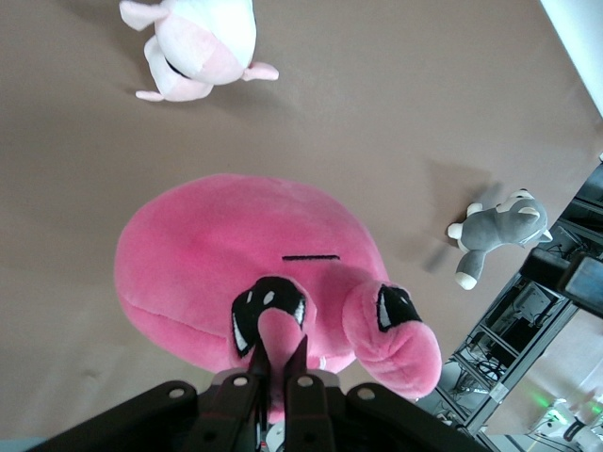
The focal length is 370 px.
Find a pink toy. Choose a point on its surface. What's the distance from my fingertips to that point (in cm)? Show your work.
Where the fingertips would meet: pixel (281, 368), depth: about 16.4 cm
Pink toy: pixel (236, 264), depth: about 19.0 cm
Ahead = object depth - fingertip depth = 19.0 - 16.4 = 2.6 cm
Right of the fingertips: about -2.5 cm
Down from the fingertips: about -4.4 cm
Total distance = sqrt(ahead^2 + right^2 + down^2) = sqrt(2.6^2 + (-2.5)^2 + (-4.4)^2) = 5.7 cm
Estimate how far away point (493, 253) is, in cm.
105.6
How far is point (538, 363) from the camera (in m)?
1.61
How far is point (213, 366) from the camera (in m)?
0.19
